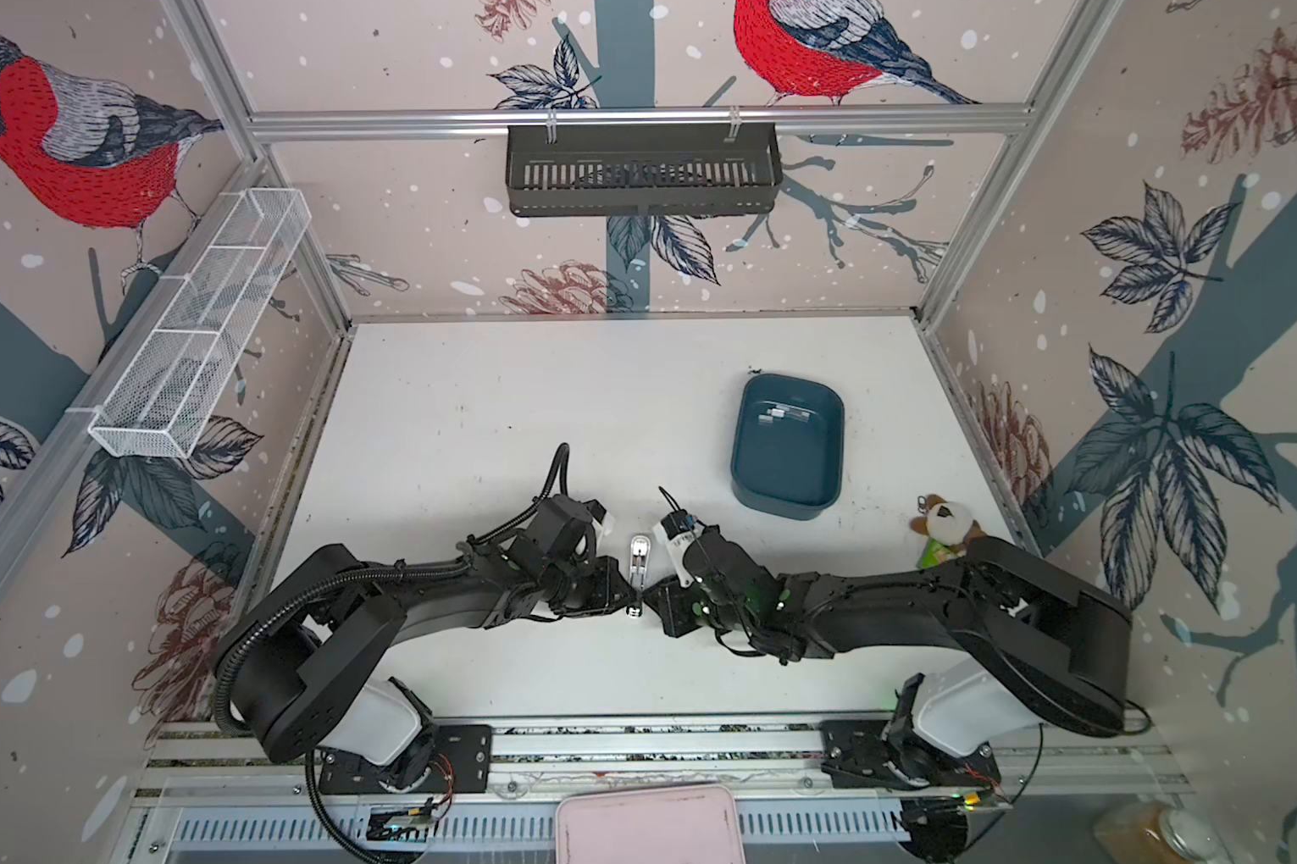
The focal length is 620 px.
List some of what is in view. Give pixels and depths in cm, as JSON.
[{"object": "aluminium base rail", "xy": [808, 781], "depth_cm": 73.0}, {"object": "teal plastic tray", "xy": [788, 432], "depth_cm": 106.0}]
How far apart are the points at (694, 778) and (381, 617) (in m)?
0.498
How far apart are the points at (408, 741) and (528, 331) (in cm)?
78.8
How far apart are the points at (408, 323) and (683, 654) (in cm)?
81.3
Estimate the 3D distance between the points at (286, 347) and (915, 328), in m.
1.189
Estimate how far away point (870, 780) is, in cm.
72.7
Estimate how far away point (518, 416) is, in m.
1.092
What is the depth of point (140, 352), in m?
0.704
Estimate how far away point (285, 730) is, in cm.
41.9
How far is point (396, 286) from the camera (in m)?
1.229
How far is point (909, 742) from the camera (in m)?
0.656
